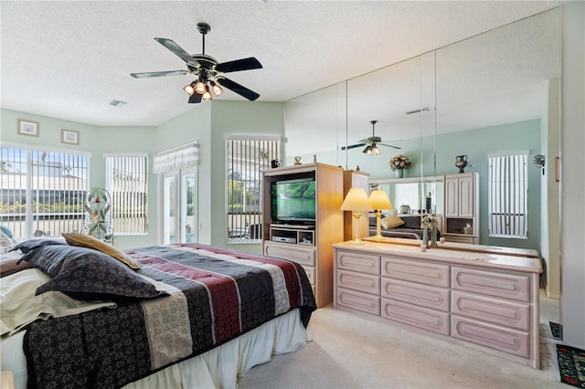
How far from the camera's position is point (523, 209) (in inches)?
99.1

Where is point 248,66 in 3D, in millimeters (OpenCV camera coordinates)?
(-393, -1139, 2326)

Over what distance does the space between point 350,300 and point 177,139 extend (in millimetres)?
4218

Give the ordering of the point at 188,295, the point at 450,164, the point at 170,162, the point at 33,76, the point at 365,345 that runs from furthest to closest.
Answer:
the point at 170,162
the point at 33,76
the point at 450,164
the point at 365,345
the point at 188,295

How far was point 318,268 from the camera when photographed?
3.14 metres

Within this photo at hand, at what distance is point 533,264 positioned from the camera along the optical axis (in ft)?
6.86

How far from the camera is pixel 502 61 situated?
8.73 feet

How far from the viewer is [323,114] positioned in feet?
13.5

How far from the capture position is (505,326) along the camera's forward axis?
6.81ft

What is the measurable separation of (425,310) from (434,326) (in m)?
0.14

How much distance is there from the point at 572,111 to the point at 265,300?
3.07 meters

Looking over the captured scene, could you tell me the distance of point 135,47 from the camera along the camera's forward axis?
2.80 meters

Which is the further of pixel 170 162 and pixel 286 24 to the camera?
pixel 170 162

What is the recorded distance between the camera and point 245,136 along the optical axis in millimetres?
4332

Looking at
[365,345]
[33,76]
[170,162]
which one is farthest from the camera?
[170,162]

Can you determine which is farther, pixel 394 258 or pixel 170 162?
pixel 170 162

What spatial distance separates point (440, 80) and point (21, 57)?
4775mm

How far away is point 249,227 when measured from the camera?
14.4ft

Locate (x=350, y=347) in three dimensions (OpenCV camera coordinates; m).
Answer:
(0.50, 1.32, 2.26)

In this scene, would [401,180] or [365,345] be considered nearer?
[365,345]

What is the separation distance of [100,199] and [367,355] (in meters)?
5.75

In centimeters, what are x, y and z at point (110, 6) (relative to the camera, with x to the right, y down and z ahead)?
(-155, -160, 223)

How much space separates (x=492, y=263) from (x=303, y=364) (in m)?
1.71
